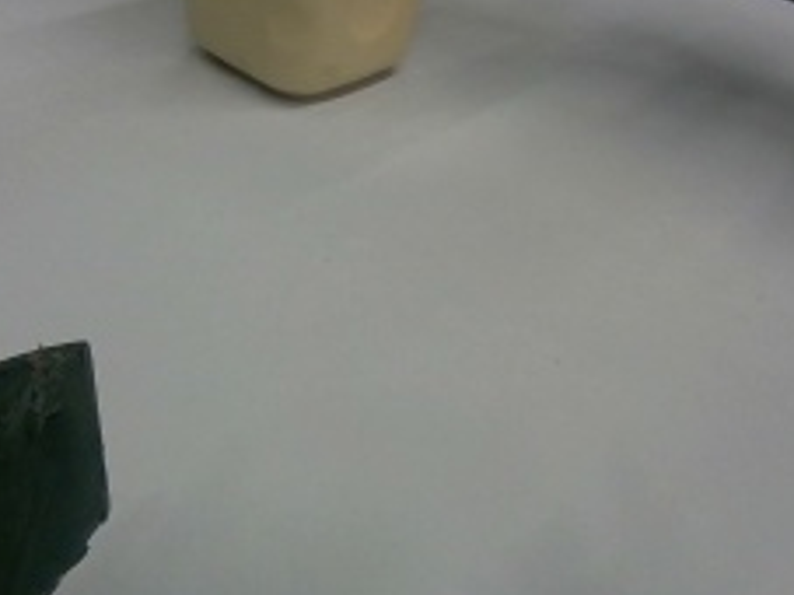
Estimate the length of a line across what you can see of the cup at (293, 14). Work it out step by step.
True size ≈ 10.0 cm
Endpoints: (187, 14), (417, 14)
Size in pixels = 417 - 187 = 230 px
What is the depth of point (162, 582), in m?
0.17
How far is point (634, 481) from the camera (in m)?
0.20
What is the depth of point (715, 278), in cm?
27.7
